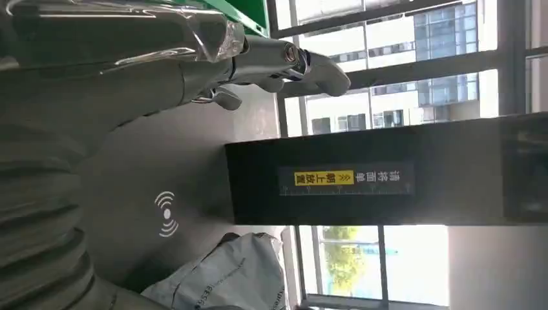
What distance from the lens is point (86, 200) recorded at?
280 mm

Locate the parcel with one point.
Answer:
[226,277]
